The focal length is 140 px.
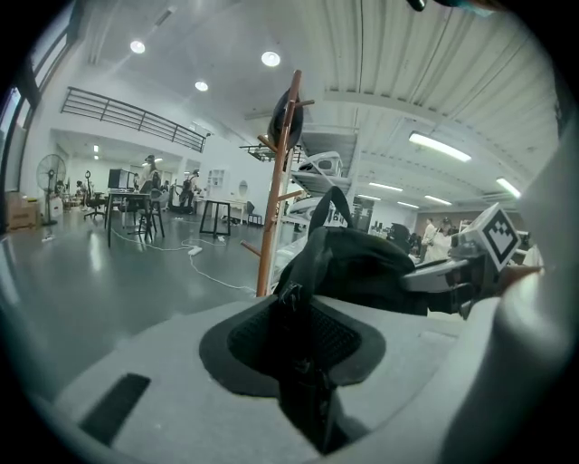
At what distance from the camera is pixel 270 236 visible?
0.497m

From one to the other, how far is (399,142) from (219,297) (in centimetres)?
395.6

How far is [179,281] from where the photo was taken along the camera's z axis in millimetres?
1090

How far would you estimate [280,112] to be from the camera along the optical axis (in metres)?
0.427

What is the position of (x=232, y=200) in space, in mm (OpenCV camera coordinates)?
(-2055, -1011, 4650)

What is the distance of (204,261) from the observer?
158.7cm

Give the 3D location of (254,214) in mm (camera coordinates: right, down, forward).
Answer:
(-1170, -491, 4529)

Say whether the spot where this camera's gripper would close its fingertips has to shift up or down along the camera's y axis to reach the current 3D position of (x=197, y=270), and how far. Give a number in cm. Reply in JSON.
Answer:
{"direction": "down", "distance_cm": 42.3}

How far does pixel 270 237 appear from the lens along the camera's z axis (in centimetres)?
49.7

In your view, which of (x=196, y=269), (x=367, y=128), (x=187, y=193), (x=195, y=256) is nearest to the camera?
(x=196, y=269)

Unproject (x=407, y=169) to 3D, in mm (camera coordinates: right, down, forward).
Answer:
(3178, -1608, 2816)

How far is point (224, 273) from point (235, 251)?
0.724 meters

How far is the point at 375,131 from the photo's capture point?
210.7 centimetres

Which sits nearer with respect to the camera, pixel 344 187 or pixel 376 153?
pixel 344 187

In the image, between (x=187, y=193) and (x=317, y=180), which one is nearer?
(x=317, y=180)

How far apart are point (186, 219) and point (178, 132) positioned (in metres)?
3.909

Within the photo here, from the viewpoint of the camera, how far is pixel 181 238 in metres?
2.102

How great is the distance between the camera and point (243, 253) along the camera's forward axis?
2.127m

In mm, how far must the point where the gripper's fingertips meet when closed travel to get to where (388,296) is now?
123

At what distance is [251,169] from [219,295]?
15.454ft

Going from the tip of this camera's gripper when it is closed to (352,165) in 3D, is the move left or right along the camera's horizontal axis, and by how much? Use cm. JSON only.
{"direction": "right", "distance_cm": 85.3}

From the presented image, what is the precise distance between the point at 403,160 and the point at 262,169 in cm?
448.8

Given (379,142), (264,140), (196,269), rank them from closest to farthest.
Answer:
1. (264,140)
2. (196,269)
3. (379,142)

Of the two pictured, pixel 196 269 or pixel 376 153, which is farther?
pixel 376 153

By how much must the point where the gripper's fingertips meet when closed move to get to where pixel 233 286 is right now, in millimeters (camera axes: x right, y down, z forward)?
(-557, 523, 1132)

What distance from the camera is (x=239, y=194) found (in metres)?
4.731

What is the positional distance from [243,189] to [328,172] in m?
4.258
